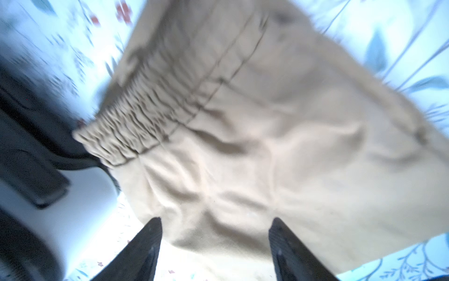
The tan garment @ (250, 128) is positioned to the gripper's right.
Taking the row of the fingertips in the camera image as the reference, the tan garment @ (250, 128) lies above it.
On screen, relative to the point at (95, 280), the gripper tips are higher.
